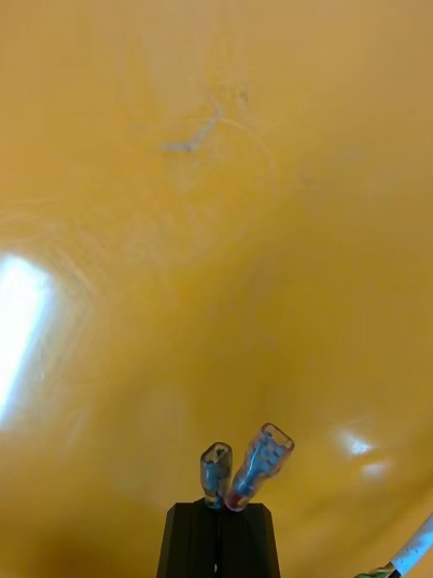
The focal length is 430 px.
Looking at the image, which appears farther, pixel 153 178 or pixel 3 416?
pixel 3 416

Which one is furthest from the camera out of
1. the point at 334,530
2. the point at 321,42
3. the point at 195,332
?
the point at 334,530

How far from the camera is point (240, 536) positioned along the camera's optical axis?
8.8cm

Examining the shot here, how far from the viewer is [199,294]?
111 millimetres

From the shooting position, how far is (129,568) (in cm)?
14.2

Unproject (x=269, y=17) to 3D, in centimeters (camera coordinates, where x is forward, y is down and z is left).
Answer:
(9.2, -5.7, -1.1)

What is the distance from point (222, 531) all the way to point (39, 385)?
0.212 ft

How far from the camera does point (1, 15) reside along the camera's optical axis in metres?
0.093

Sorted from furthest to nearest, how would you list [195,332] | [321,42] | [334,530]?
[334,530] > [195,332] > [321,42]

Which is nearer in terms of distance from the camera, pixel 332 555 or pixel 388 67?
pixel 388 67

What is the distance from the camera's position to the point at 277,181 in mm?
102

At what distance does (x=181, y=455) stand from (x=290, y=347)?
4.7 centimetres

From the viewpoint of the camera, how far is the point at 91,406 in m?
0.122

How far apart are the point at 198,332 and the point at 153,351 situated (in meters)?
0.014

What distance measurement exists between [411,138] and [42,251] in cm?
9.3

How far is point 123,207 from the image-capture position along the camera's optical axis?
0.342 feet

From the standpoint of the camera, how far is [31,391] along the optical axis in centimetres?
12.1

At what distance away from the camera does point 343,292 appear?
110mm

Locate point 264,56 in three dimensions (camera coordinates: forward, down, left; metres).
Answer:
(0.094, -0.050, -0.010)

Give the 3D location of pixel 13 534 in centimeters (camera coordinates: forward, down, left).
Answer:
(13.8, 8.2, 6.8)

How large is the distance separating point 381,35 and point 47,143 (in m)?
0.078

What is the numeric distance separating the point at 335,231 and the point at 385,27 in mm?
44

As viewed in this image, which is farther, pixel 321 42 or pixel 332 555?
pixel 332 555
